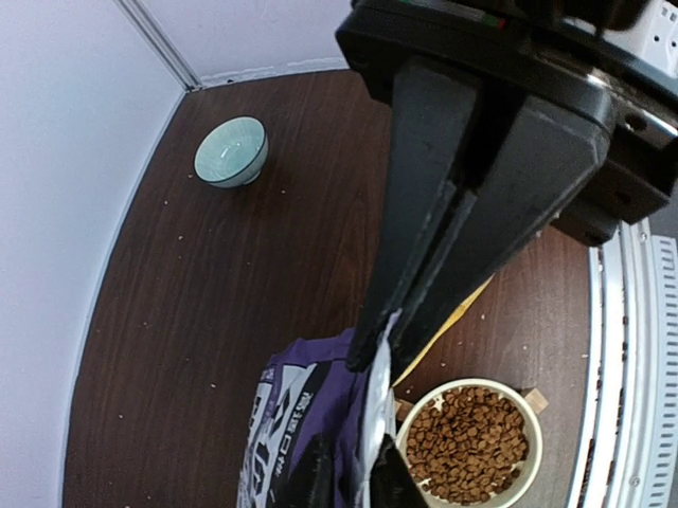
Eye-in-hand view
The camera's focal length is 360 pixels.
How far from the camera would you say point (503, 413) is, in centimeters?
The depth is 27.5 cm.
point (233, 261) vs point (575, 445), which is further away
Point (233, 261), it's more distant.
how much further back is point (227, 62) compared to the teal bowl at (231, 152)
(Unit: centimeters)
Just about 14.6 cm.
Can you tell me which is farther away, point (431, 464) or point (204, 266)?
Point (204, 266) is the more distant one.
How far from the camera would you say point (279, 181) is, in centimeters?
About 47.6 cm.
